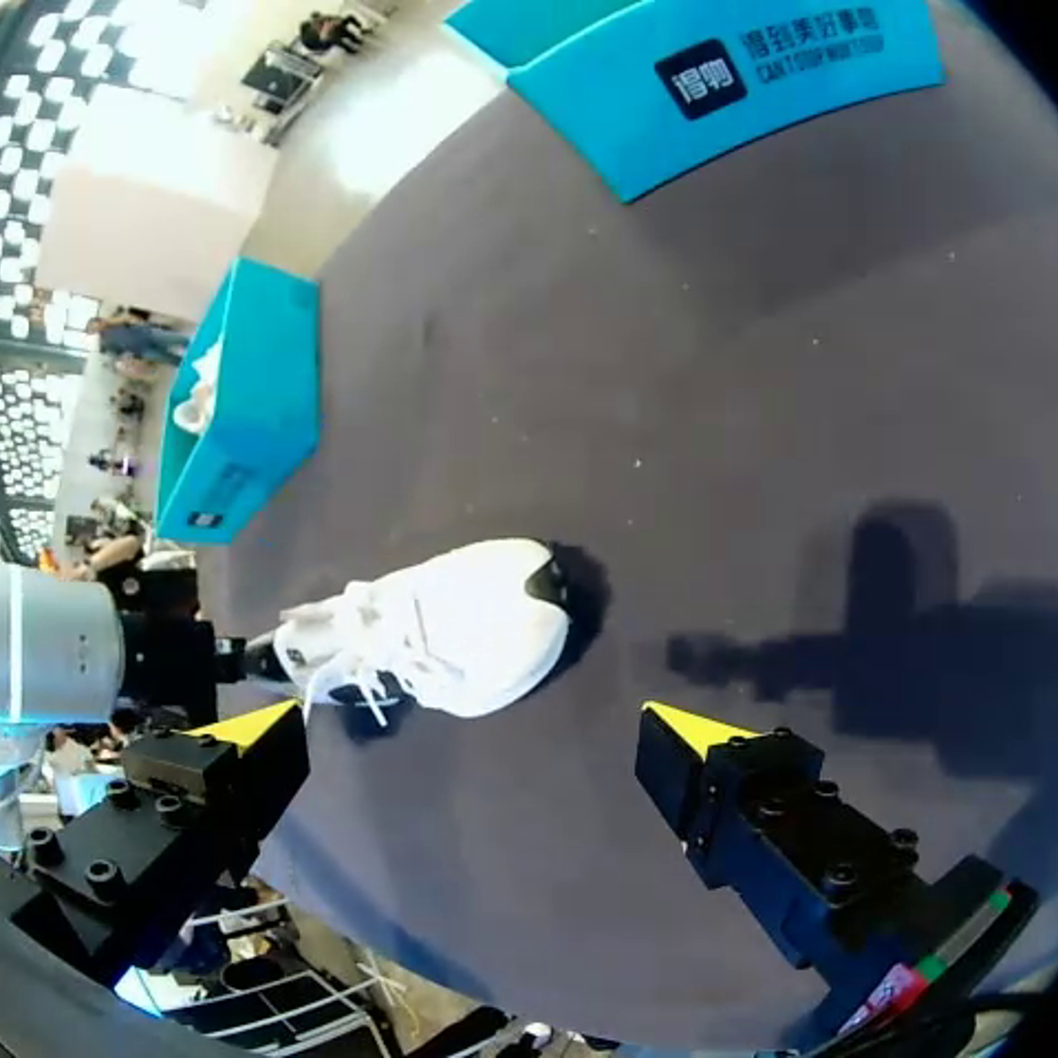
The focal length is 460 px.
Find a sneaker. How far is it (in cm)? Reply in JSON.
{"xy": [444, 629], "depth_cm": 26.1}
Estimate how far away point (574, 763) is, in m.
0.27
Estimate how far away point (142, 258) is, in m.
3.75
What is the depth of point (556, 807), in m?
0.28
